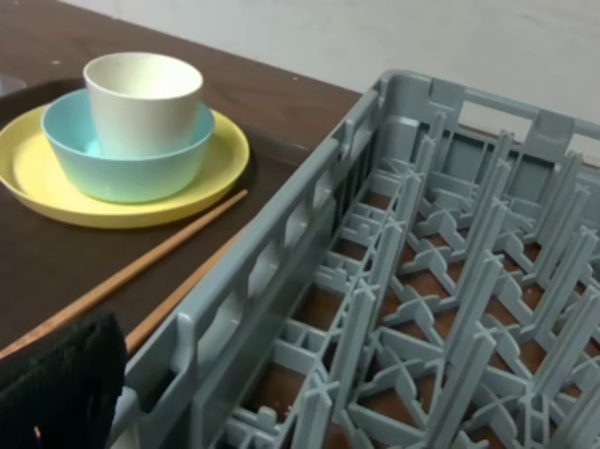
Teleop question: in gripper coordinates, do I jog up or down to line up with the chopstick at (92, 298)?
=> It's down.
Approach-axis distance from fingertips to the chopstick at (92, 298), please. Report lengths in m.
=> Around 0.157 m to go.
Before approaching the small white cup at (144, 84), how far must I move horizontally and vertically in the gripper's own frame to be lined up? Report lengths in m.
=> It's 0.162 m left and 0.028 m down.
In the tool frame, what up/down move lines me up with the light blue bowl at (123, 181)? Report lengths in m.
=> Shift 0.081 m down.
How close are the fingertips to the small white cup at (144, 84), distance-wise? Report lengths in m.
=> My estimate: 0.331 m.
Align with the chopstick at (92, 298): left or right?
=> Left.
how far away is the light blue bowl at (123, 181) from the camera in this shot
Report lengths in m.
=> 0.345 m from the camera.
